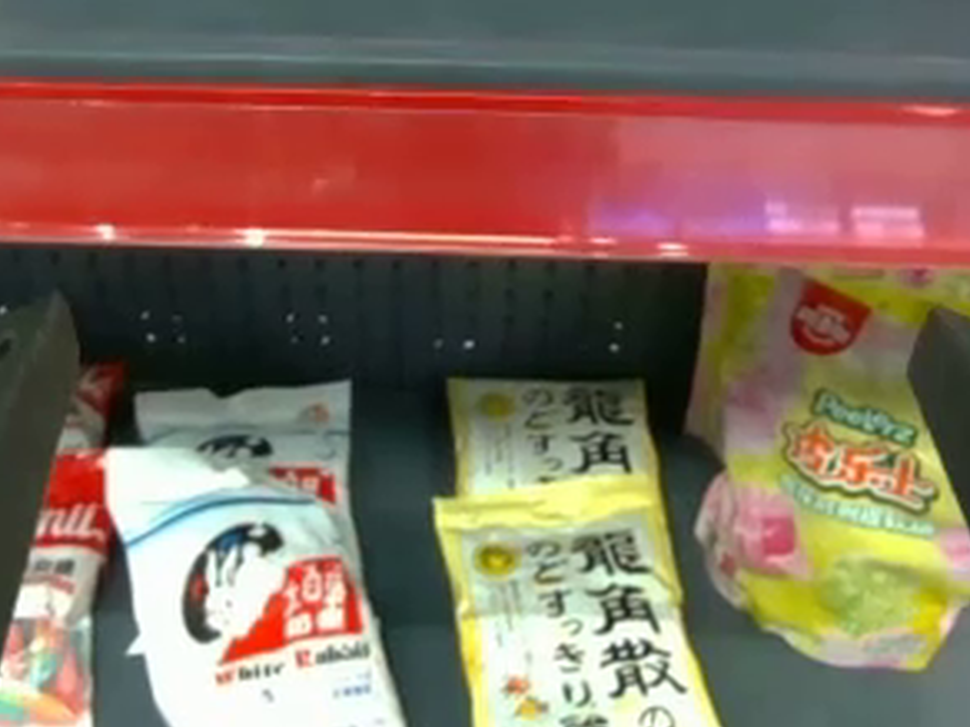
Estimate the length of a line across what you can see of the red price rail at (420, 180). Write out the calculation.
Actual span ≈ 3.7 cm
Edges: (419, 250), (423, 91)
Apparent span = √((423 - 419)² + (250 - 91)²) = 159 px
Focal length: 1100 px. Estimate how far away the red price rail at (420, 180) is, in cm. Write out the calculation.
Depth = focal length · actual span / apparent span = 1100 · 3.7 / 159 = 25.6 cm
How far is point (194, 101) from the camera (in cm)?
25.4
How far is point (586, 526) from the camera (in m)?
0.61
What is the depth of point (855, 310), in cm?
52.2
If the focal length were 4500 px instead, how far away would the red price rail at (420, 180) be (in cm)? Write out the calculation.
Depth = focal length · actual span / apparent span = 4500 · 3.7 / 159 = 104.7 cm
